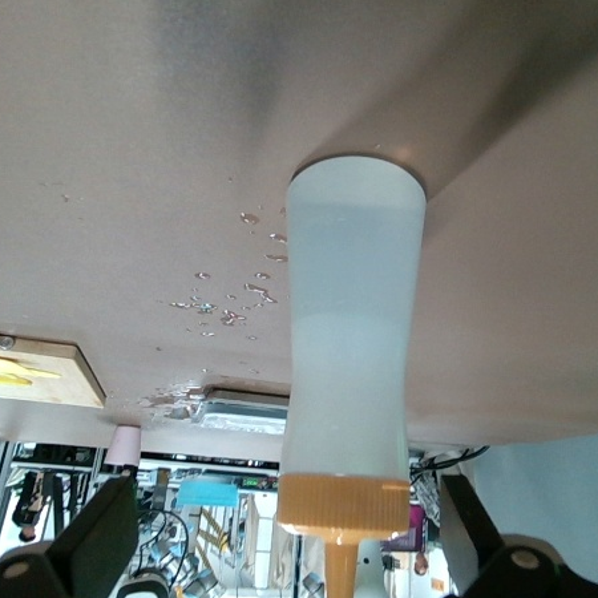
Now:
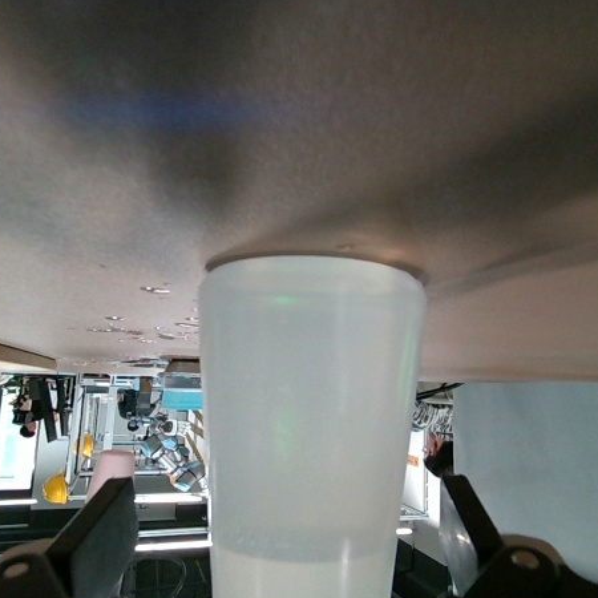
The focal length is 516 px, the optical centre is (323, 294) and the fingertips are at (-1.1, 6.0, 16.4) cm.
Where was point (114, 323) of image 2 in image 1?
[197, 287]
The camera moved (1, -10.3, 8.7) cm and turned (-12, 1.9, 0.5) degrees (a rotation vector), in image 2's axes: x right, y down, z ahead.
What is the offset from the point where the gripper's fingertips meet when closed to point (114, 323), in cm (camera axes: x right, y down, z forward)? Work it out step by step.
In image 1: (197, 287)
Lens distortion: small
With the camera's turn undone = (197, 287) rotated by (12, -1.9, -0.5) degrees = (175, 178)
Shift in y = 178 − 323 = -145 px
Pixels from centre = 178 − 294 = -116 px
Depth = (focal length × move down − pixels from centre × move ahead) / shift = (516 × (-10.3) − (-116) × 8.7) / (-145) = (-5314.8 − (-1009.2)) / (-145) = -4305.6 / (-145) = 29.7 cm
Right of the camera = (x − centre x) × depth / focal length = (114 − 323) × 29.7 / 516 = -12.0 cm
Down from the camera = (y − centre y) × depth / focal length = (323 − 294) × 29.7 / 516 = 1.7 cm
Offset = (right, down, depth) − fingertips = (-12.0, 1.7, 29.7) − (-1.1, 6.0, 16.4) = (-10.9, -4.3, 13.3) cm
Between the fingers? no
